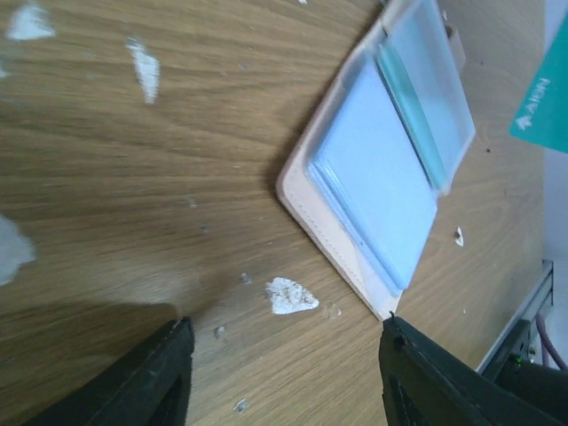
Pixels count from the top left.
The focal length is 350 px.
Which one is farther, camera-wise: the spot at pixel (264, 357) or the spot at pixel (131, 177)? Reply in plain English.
It would be the spot at pixel (264, 357).

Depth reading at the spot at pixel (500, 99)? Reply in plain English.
Around 318 mm.

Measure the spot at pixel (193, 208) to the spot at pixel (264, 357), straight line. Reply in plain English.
Roughly 58 mm in a straight line.

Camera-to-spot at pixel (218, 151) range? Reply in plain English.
Depth: 104 mm.

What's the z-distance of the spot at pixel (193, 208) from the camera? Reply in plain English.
99 mm, roughly.

